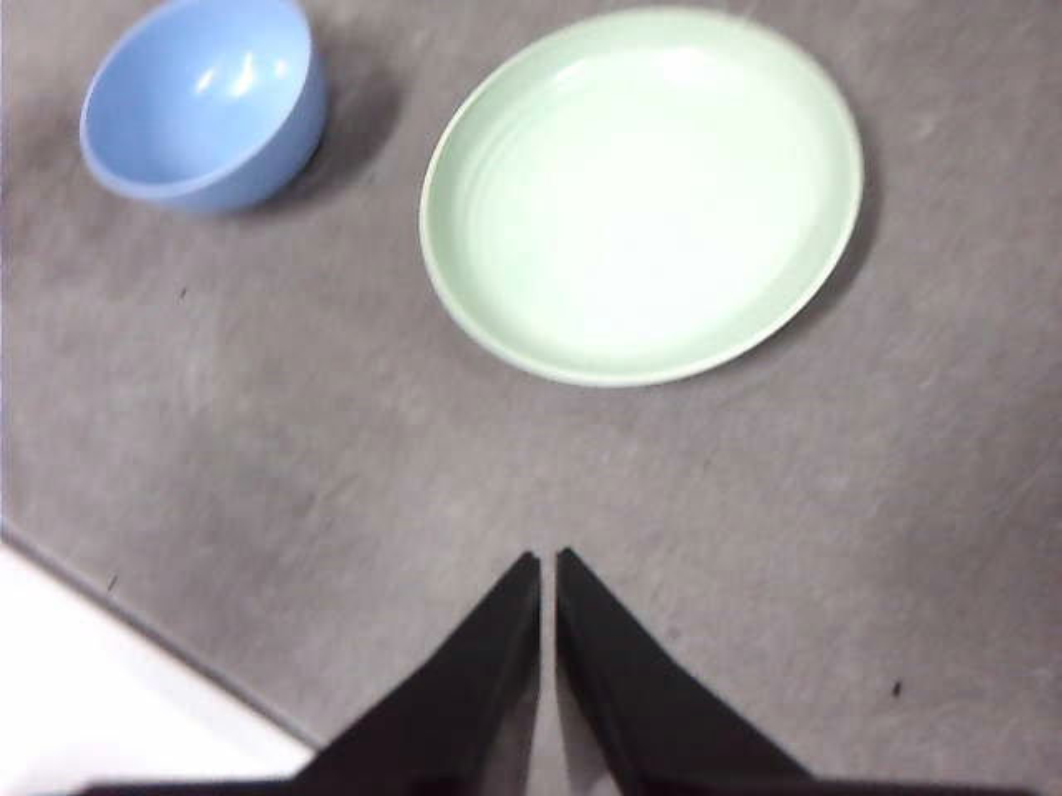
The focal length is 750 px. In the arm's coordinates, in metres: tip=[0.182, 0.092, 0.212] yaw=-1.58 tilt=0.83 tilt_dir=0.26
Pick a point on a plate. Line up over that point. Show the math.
Plate: at (643, 189)
Spot straight below the gripper: (678, 666)
Error right in the image ≈ -0.002 m
Error up in the image ≈ 0.218 m
Image right, in the arm's axes = (cos(yaw), sin(yaw)) = (cos(-1.58), sin(-1.58)) = (-0.009, -1.000)
Image up, in the arm's axes = (-sin(yaw), cos(yaw)) = (1.000, -0.009)
Move = error right × image right + error up × image up = -0.002 × (-0.009, -1.000) + 0.218 × (1.000, -0.009) = (0.218, 0.000) m
New position = tip + move = (0.182, 0.092) + (0.218, 0.000) = (0.400, 0.092) m
Length of the move = √(0.218² + 0.000²) = 0.218 m
Already lined up (within 0.02 m)? 0.218 ≥ 0.02, so no
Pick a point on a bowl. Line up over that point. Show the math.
Bowl: at (208, 98)
Spot straight below the gripper: (678, 666)
Error right in the image ≈ -0.255 m
Error up in the image ≈ 0.320 m
Image right, in the arm's axes = (cos(yaw), sin(yaw)) = (cos(-1.58), sin(-1.58)) = (-0.009, -1.000)
Image up, in the arm's axes = (-sin(yaw), cos(yaw)) = (1.000, -0.009)
Move = error right × image right + error up × image up = -0.255 × (-0.009, -1.000) + 0.320 × (1.000, -0.009) = (0.322, 0.252) m
New position = tip + move = (0.182, 0.092) + (0.322, 0.252) = (0.504, 0.344) m
Length of the move = √(0.322² + 0.252²) = 0.409 m
Already lined up (within 0.02 m)? 0.409 ≥ 0.02, so no
